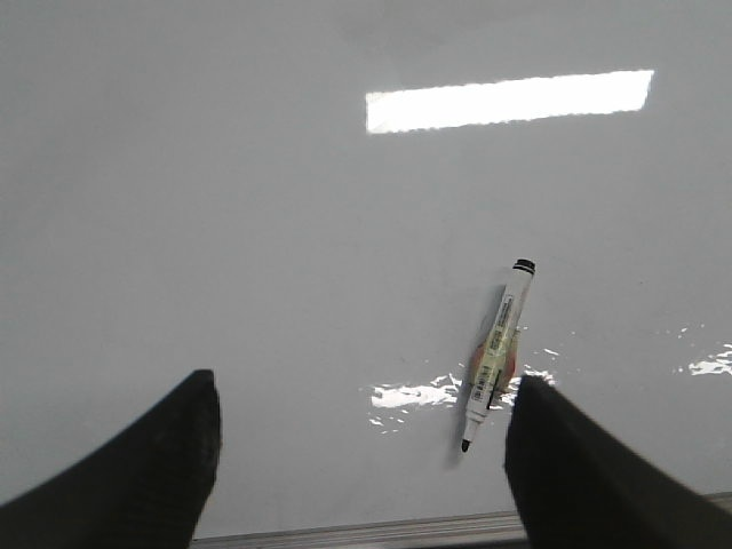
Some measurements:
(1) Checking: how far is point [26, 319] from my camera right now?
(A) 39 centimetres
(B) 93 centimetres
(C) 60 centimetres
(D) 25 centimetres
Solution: A
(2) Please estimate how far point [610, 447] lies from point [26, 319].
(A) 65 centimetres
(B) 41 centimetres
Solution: B
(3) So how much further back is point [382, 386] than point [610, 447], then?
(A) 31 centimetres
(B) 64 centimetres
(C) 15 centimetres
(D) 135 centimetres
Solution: A
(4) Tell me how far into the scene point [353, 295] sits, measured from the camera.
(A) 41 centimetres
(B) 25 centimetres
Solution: A
